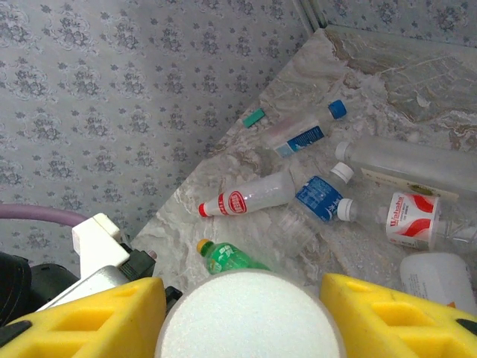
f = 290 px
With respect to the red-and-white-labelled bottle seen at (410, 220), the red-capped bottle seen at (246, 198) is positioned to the left in the frame.
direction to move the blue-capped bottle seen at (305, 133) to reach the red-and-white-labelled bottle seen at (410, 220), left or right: right
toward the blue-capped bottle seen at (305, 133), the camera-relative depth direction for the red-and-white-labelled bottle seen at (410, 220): farther
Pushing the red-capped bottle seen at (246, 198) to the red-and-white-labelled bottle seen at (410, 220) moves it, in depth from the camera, closer
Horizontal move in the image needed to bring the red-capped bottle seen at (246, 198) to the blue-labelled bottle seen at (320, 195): right.
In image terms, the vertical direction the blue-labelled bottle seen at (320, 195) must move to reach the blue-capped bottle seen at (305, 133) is up.
